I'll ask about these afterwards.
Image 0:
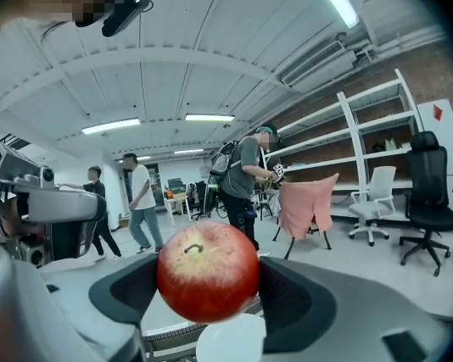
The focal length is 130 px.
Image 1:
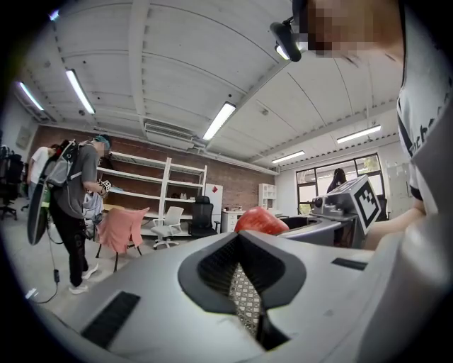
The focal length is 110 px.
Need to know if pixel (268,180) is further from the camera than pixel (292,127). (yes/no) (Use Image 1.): yes
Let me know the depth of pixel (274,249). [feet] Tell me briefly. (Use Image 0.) Roughly 4.7ft.
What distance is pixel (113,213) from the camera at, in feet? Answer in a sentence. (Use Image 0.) It's about 9.9ft away.
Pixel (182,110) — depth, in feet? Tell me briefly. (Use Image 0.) 8.6ft or so.
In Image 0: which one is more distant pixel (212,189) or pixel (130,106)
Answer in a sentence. My answer is pixel (130,106).
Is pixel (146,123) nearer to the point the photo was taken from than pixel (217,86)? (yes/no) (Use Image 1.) no
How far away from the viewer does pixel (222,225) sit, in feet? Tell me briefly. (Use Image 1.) Depth: 9.8ft.
